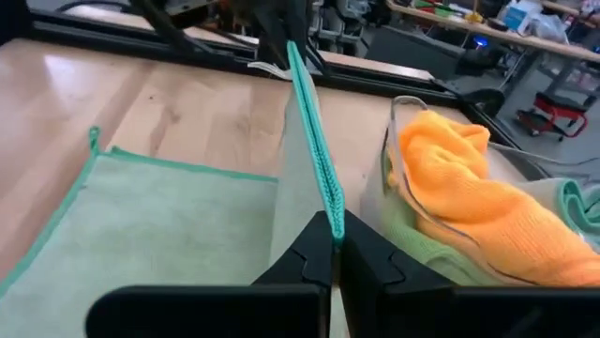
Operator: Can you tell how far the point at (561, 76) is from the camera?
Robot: ~108.0 in
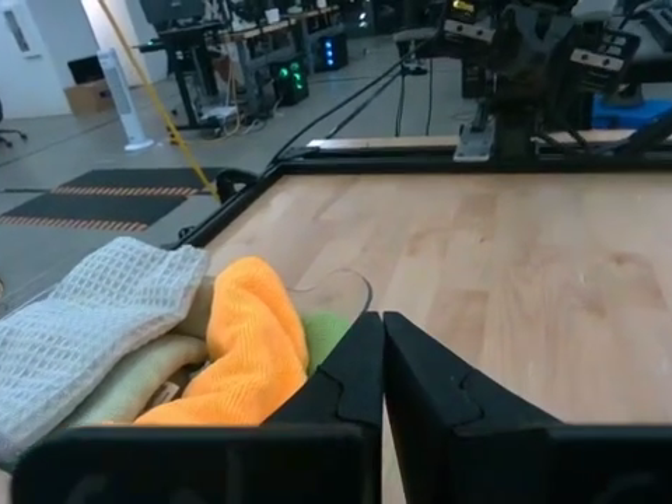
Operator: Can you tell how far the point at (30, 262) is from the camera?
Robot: ~103.7 in
